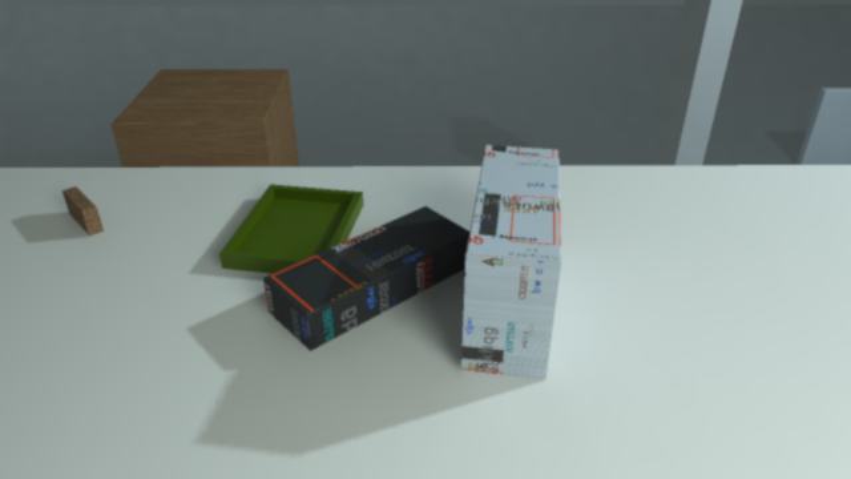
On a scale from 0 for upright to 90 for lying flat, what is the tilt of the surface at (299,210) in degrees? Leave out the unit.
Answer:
90
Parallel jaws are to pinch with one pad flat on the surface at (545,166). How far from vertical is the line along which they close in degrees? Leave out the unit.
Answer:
0
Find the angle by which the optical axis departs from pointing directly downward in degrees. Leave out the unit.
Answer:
57
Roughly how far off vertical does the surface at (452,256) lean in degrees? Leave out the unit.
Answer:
0
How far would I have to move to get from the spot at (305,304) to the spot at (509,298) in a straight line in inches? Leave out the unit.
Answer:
6
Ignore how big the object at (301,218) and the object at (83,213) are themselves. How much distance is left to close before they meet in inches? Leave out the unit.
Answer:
5
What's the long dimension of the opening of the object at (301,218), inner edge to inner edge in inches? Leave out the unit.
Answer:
4
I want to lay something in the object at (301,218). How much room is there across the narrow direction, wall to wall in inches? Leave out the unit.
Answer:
3
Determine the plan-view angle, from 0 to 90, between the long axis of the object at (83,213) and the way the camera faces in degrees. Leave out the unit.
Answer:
42
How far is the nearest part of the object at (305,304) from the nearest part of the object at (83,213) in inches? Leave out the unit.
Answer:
8
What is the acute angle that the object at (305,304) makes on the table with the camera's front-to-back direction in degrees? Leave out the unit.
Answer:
49
